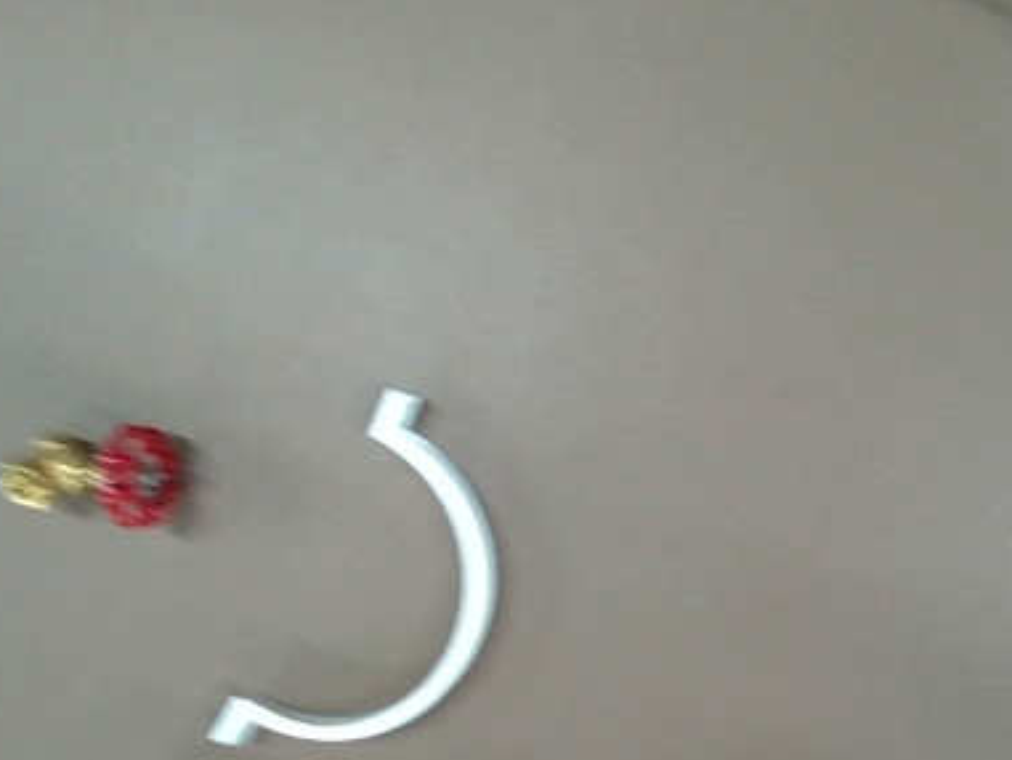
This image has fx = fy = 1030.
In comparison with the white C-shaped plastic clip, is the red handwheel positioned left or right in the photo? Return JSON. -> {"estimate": "left"}
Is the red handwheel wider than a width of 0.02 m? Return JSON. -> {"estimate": true}
